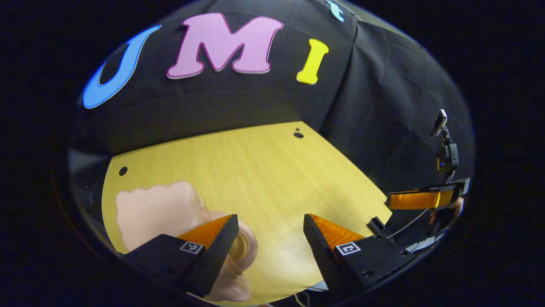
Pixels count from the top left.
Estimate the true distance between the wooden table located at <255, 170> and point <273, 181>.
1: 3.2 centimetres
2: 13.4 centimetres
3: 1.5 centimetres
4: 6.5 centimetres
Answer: 4
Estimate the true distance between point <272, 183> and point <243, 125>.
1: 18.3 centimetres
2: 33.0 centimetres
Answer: 2
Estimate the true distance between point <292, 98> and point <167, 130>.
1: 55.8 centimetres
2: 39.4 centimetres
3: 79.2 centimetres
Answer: 1
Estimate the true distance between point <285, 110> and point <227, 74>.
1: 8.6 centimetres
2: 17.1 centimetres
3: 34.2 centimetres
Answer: 3
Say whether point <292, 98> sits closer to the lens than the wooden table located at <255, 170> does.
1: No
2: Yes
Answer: 1
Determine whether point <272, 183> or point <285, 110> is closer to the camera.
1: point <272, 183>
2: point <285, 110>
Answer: 1
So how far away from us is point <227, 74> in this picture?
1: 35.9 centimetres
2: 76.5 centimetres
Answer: 1
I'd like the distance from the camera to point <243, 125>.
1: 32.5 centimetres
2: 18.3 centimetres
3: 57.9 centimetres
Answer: 3
